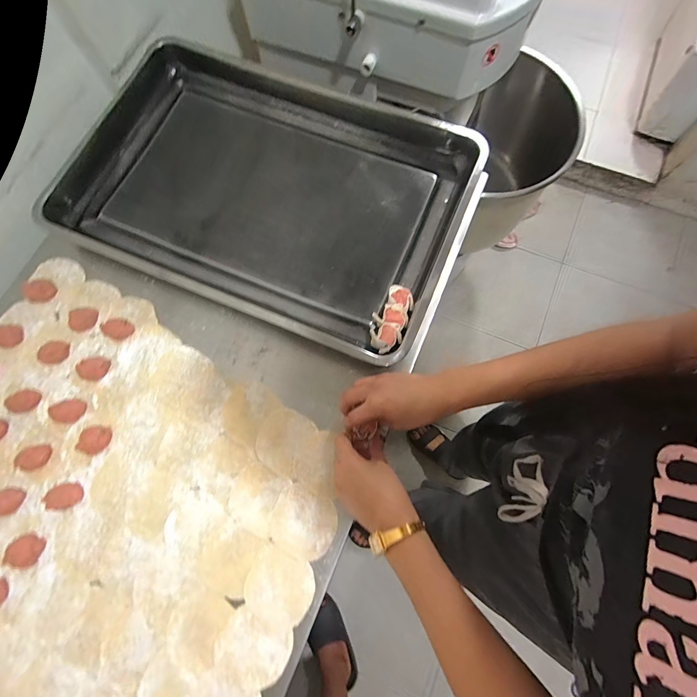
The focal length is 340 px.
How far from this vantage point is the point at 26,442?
449 millimetres

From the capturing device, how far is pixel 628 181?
131.8 cm

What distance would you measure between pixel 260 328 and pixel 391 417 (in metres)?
0.235

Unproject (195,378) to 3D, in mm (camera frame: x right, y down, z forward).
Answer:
(-210, 41, 471)

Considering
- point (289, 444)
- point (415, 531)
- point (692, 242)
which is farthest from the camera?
point (692, 242)

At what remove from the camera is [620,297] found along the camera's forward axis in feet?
4.402

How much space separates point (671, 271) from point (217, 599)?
173.2 cm

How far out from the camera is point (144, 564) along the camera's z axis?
0.413 m

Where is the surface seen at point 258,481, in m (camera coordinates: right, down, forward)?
(-0.114, 0.168, 0.433)

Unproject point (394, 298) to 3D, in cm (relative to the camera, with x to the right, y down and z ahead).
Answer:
(6.2, -6.8, 46.3)

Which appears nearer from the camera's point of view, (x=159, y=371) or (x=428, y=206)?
(x=159, y=371)

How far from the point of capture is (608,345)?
31.3 cm

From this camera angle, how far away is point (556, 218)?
137.9 cm

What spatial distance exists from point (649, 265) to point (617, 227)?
19.0cm

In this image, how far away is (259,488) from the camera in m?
0.431

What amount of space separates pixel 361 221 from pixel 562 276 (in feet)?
3.900

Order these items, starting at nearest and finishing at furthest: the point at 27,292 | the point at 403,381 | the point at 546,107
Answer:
the point at 403,381, the point at 27,292, the point at 546,107

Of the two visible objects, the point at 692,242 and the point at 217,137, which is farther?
the point at 692,242

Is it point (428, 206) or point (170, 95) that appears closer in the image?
point (428, 206)

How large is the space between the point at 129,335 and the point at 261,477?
10.92 inches

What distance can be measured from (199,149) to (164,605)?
658 millimetres

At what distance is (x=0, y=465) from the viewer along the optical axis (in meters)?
0.442

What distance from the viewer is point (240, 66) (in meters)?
0.570
